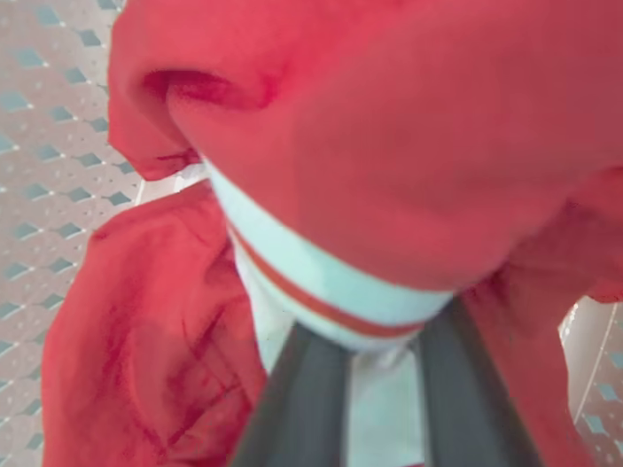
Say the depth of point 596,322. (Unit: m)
~0.148 metres

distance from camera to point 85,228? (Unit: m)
~0.181 metres

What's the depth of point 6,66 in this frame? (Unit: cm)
~13.2 centimetres

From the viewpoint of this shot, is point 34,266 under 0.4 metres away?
Yes

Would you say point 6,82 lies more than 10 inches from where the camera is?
No

